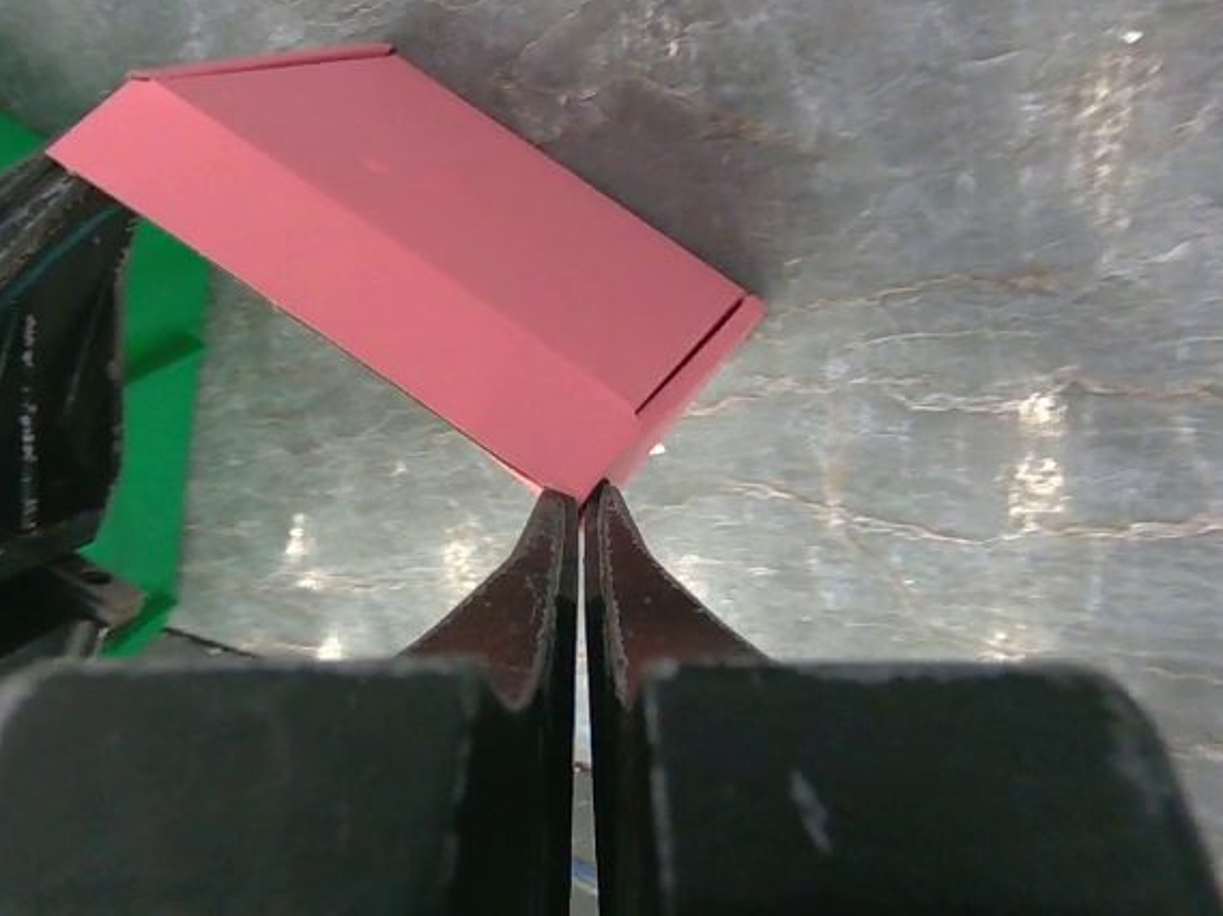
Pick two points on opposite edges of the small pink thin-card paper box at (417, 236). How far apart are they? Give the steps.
Physical size ≈ 12.7 cm
Opposite edges: (171, 69), (678, 413)
Apparent size = √((678 - 171)² + (413 - 69)²) = 613 px
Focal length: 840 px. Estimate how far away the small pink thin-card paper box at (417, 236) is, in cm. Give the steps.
Depth = focal length · physical size / apparent size = 840 · 12.7 / 613 = 17.4 cm
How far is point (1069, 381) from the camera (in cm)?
19.7
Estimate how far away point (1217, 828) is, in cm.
23.2
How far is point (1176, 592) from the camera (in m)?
0.208
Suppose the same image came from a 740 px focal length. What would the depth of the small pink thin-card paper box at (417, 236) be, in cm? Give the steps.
Depth = focal length · physical size / apparent size = 740 · 12.7 / 613 = 15.3 cm
